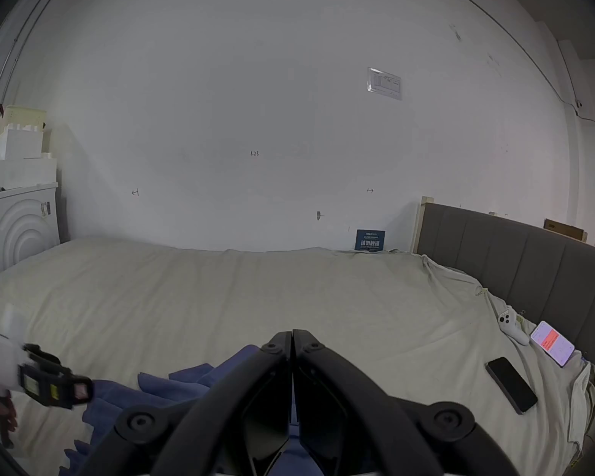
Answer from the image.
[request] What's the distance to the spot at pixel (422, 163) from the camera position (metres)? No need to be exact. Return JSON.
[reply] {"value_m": 1.09}
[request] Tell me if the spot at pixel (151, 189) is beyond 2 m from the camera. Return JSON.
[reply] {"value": false}
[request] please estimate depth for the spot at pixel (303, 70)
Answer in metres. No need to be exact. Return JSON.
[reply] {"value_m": 0.89}
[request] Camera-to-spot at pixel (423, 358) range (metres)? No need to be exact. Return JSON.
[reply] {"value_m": 0.36}
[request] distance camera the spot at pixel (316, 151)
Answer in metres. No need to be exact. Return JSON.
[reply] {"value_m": 1.00}
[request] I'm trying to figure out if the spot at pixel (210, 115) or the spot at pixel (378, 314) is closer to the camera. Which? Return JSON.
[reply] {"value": "spot at pixel (378, 314)"}
